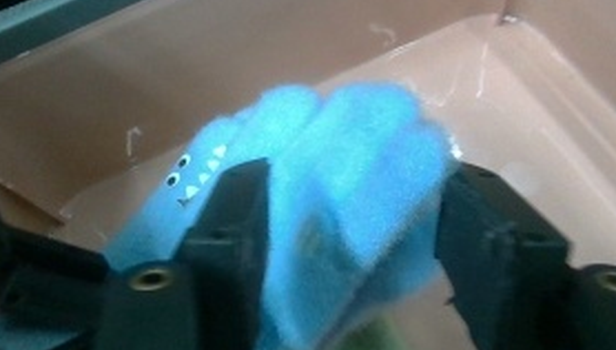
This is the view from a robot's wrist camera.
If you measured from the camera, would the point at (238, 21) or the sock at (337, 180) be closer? the sock at (337, 180)
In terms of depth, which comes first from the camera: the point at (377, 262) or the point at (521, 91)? the point at (377, 262)
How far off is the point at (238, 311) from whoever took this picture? 7.3 cm
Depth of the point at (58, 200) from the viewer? 21.5 cm
